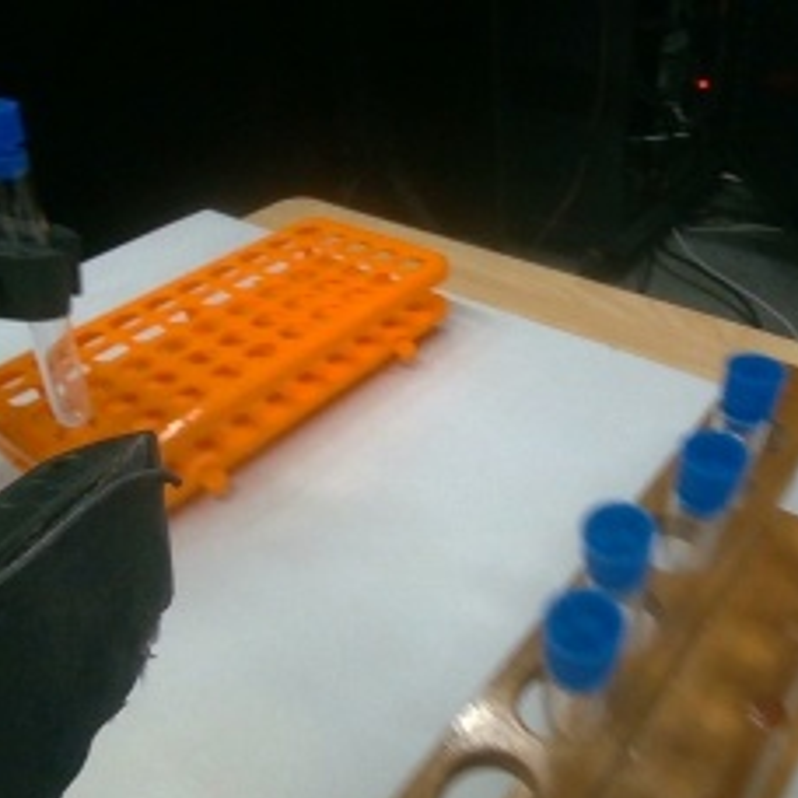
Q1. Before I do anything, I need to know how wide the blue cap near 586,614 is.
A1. 1.5cm.

